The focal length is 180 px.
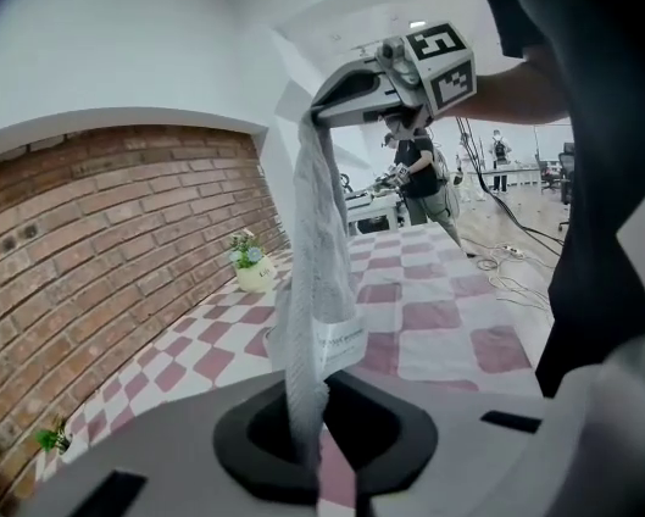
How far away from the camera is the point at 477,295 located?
246 mm

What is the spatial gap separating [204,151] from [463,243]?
264.2 centimetres

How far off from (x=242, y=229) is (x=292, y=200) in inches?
14.28

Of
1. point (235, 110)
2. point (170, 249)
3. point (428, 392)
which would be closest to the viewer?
point (428, 392)

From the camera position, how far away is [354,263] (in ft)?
1.67

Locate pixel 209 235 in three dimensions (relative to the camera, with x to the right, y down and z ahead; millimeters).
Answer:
(-452, -96, 666)

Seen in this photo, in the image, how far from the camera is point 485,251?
1.66 metres

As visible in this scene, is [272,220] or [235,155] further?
[272,220]

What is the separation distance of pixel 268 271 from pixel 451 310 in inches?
19.12

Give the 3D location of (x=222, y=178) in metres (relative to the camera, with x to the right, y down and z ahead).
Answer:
(-0.456, -0.376, 0.756)

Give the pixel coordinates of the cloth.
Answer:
(317,259)

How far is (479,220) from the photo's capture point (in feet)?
8.21

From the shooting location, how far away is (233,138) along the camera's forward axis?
830 mm

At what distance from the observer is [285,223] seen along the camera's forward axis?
1.13 meters

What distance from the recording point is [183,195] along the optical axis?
0.58 metres

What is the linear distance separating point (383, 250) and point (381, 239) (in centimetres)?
10.6

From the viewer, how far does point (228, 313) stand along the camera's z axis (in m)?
0.44

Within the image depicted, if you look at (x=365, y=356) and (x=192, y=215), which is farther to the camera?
(x=192, y=215)
